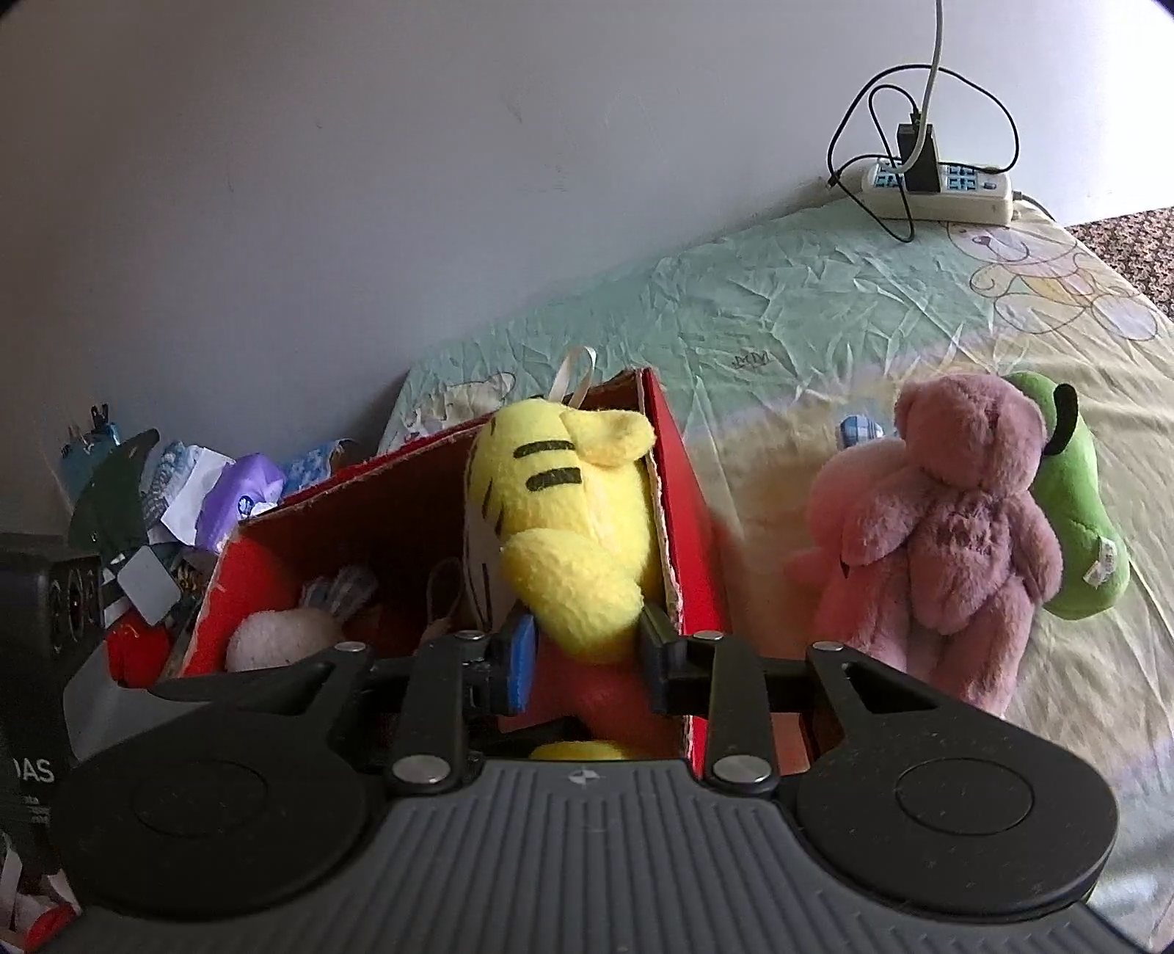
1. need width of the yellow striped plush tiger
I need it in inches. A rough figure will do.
I'd put it at 2 in.
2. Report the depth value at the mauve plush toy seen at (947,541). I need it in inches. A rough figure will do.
I'd say 7 in.
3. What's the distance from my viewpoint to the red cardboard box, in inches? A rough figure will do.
12 in, roughly.
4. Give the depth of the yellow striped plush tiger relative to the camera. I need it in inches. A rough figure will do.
About 5 in.
